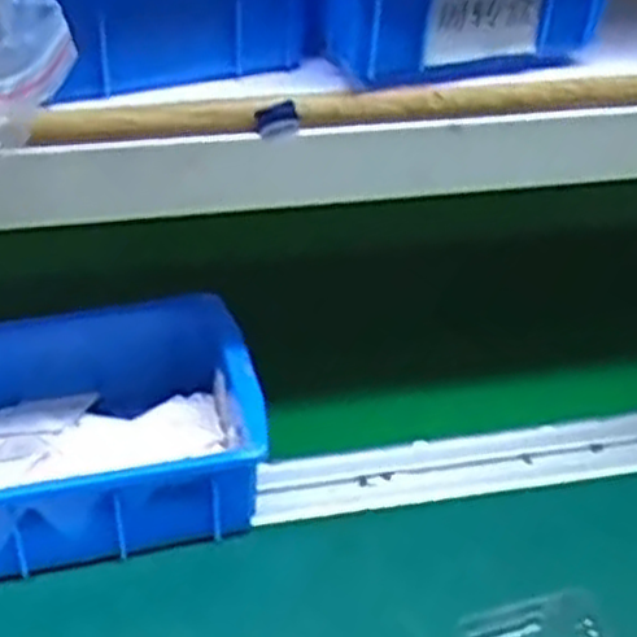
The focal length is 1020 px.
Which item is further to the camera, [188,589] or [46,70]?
[188,589]

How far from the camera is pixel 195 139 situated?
1.417 feet

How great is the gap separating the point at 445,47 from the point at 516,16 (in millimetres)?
34

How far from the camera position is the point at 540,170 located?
471mm

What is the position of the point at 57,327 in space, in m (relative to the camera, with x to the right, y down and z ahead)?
(-0.149, 0.005, 0.583)

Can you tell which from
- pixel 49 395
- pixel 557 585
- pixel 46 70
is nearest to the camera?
pixel 46 70

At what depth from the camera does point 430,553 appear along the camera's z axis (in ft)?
1.720

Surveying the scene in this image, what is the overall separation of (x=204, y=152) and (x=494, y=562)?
251mm

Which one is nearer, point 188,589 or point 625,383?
point 188,589

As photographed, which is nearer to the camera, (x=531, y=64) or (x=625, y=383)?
(x=531, y=64)

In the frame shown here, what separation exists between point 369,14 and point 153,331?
0.255 meters

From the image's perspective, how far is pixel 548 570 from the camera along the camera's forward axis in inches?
20.27

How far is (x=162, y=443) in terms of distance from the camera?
55.6cm

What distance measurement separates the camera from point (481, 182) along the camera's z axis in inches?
18.57

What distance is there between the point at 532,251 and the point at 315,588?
350 millimetres

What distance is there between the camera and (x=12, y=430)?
55.7 centimetres

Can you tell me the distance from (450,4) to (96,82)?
15.0 cm

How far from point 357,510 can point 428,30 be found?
261 millimetres

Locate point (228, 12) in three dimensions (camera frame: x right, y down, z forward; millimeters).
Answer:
(-37, -125, 409)

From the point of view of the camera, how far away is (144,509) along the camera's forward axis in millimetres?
496

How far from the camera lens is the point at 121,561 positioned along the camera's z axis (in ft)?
1.671

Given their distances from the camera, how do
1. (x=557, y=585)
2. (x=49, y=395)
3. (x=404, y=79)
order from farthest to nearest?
1. (x=49, y=395)
2. (x=557, y=585)
3. (x=404, y=79)

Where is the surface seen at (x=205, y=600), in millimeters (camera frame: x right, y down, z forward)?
(-55, 138, 504)
